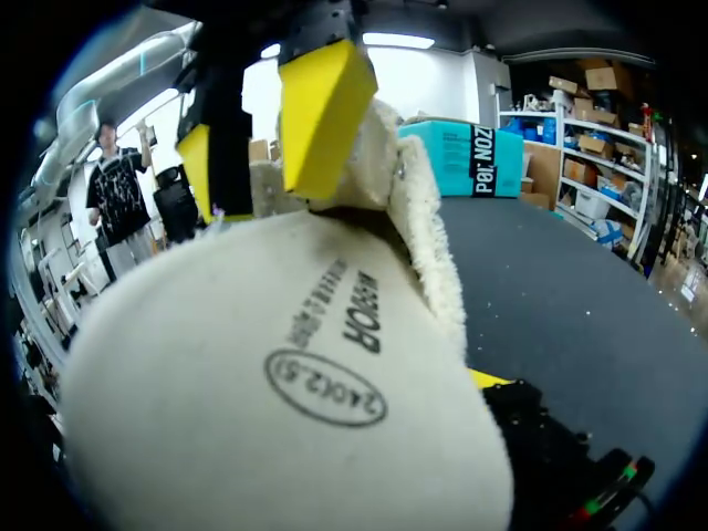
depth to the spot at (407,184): 9.5 centimeters
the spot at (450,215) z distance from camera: 31.2 centimeters
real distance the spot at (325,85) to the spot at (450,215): 31.0 centimeters
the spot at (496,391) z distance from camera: 6.5 centimeters
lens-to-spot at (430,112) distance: 283.3 centimeters
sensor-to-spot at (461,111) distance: 286.0 centimeters
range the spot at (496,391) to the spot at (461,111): 429.5 centimeters
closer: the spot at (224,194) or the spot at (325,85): The spot at (325,85)
